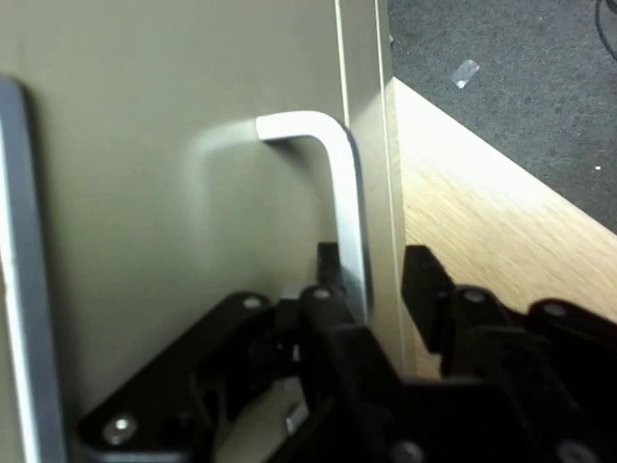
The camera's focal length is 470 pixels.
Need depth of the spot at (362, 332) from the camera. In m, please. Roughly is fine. The depth is 0.10 metres.
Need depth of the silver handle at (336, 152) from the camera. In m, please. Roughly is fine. The depth is 0.17 metres.
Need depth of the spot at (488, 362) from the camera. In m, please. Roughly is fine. The depth is 0.10 metres.
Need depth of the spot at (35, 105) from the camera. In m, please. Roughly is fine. The depth is 0.10 metres.
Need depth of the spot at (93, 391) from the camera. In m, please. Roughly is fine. The depth is 0.10 metres.
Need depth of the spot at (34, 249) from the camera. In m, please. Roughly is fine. The depth is 0.09 metres.
